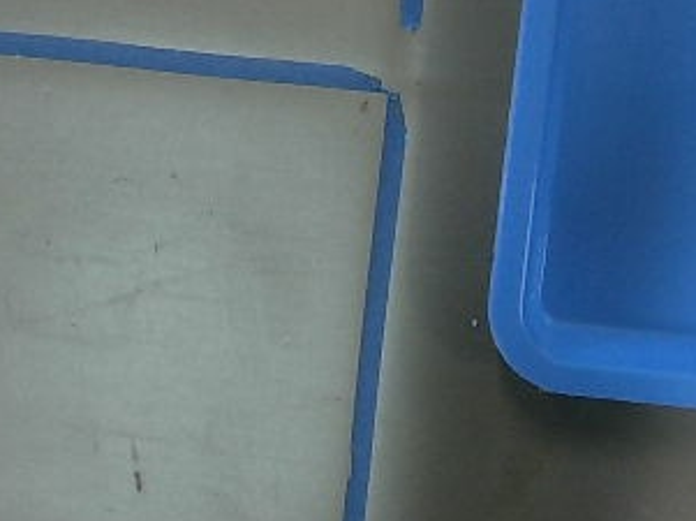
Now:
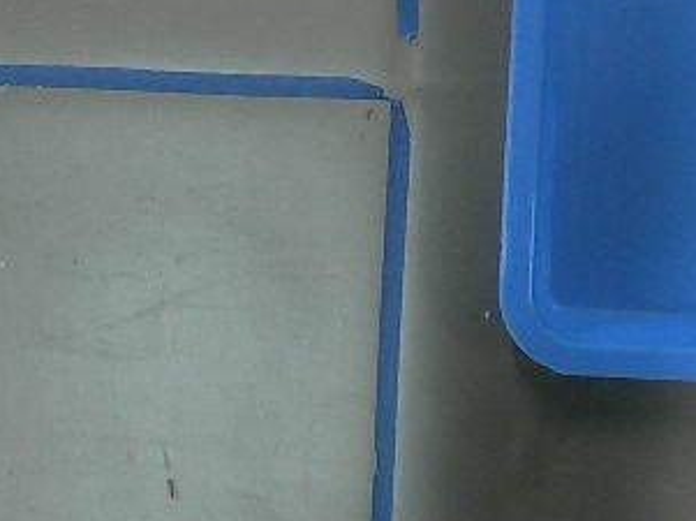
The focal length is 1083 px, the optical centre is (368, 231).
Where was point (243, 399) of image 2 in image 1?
[217, 394]
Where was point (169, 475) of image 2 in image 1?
[136, 468]
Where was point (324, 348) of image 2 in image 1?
[304, 347]
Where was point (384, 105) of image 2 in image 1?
[381, 98]
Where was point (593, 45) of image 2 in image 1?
[604, 48]
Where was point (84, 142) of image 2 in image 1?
[63, 118]
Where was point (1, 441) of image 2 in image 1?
out of view
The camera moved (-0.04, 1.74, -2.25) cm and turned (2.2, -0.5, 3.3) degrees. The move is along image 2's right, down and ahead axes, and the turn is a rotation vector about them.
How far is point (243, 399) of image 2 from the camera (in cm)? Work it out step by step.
Match in image 1: (217, 394)
Lens distortion: small
Without the rotation = (217, 394) rotated by (-2.2, 0.5, -3.3) degrees = (237, 445)
Parallax in y = 445 − 399 = 46 px
Pixels from centre = 445 − 231 = 214 px
Depth = (focal length × move down − pixels from centre × move ahead) ÷ parallax = (1083 × 1.74 − 214 × (-2.25)) ÷ 46 = (1884.42 − (-481.5)) ÷ 46 = 2365.92 ÷ 46 = 51.4 cm
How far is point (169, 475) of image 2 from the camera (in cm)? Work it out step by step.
Match in image 1: (136, 468)
Lens distortion: small
Without the rotation = (136, 468) rotated by (-2.2, 0.5, -3.3) degrees = (159, 524)
Parallax in y = 524 − 475 = 49 px
Pixels from centre = 524 − 231 = 293 px
Depth = (focal length × move down − pixels from centre × move ahead) ÷ parallax = (1083 × 1.74 − 293 × (-2.25)) ÷ 49 = (1884.42 − (-659.25)) ÷ 49 = 2543.67 ÷ 49 = 51.9 cm
